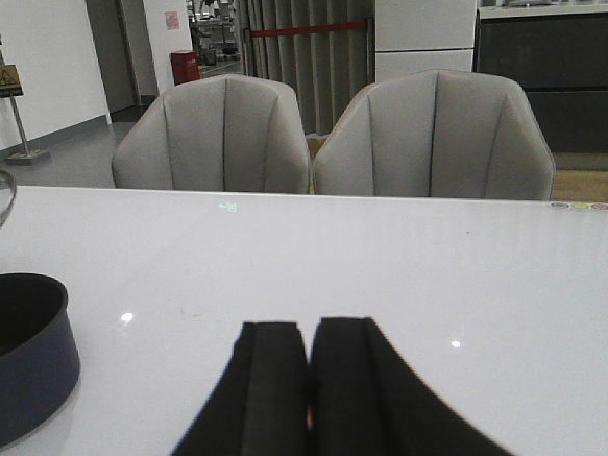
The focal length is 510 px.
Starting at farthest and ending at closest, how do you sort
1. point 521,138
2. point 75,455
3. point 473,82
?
point 473,82, point 521,138, point 75,455

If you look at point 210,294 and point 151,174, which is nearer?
point 210,294

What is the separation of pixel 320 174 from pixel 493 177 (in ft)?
1.168

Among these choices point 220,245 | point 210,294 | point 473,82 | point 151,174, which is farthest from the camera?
point 151,174

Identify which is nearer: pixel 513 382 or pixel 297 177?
pixel 513 382

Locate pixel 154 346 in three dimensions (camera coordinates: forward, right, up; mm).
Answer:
(545, -158, -125)

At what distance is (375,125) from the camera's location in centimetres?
114.5

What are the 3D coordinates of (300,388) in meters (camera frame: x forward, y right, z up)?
(0.097, -0.001, -0.030)

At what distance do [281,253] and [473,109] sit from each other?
0.599 metres

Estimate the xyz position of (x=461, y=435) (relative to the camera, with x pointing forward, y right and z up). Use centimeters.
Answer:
(7.8, 2.3, -3.1)

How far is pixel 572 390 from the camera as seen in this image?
0.455 meters

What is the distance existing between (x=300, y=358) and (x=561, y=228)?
73.9 cm

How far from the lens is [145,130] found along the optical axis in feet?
4.026

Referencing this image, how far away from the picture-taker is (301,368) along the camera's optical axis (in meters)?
0.103

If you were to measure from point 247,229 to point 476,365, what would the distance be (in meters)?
0.430

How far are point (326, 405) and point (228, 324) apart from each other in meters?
0.497

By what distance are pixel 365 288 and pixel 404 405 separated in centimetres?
54.7

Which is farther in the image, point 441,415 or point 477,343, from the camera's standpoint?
point 477,343

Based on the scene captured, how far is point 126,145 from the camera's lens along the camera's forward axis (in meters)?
1.214

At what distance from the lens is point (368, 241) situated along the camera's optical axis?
0.745m

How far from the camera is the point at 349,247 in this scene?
0.732m

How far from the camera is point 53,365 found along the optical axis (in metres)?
0.447

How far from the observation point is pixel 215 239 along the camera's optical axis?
0.786 m
